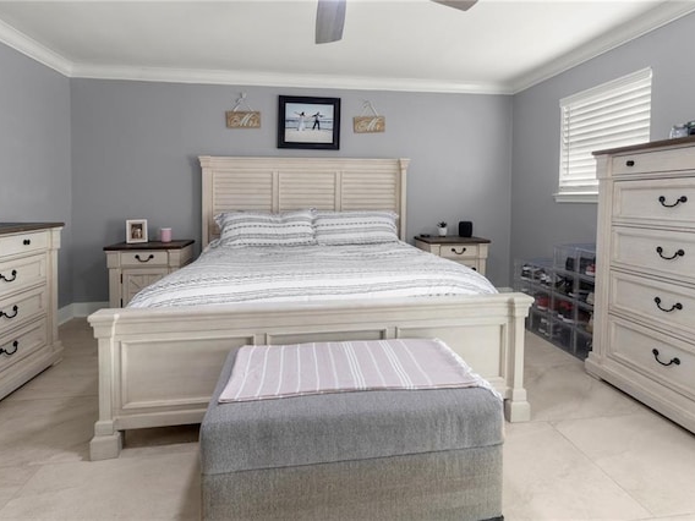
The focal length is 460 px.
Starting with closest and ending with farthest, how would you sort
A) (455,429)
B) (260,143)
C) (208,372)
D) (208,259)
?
(455,429) < (208,372) < (208,259) < (260,143)

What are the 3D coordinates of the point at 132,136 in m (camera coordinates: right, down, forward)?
(-1.93, -1.12, 4.06)

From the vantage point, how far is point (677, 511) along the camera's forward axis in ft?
5.23

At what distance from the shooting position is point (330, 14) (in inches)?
92.8

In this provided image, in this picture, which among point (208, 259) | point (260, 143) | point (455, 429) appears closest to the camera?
point (455, 429)

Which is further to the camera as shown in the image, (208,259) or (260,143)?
(260,143)

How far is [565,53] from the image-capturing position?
366 centimetres

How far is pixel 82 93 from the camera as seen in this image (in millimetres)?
3978

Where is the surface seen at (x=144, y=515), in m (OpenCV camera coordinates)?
(-0.69, 0.87, 1.54)

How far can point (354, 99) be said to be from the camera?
4.36m

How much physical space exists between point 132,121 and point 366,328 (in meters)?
3.23

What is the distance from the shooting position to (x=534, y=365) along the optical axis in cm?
305

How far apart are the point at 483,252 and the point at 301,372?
306 centimetres

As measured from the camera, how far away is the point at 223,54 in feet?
12.0

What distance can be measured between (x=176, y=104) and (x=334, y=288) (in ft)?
9.45

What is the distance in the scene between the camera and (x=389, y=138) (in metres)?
4.46

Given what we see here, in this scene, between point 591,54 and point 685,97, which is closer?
point 685,97

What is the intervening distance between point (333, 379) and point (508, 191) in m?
3.83

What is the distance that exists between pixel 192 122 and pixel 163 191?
2.23ft

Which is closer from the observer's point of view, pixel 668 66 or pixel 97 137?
pixel 668 66

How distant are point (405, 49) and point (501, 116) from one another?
5.13 ft

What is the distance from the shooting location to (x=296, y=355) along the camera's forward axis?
1.73 meters

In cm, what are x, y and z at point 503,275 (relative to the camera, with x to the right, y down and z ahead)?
(163, 16, 481)
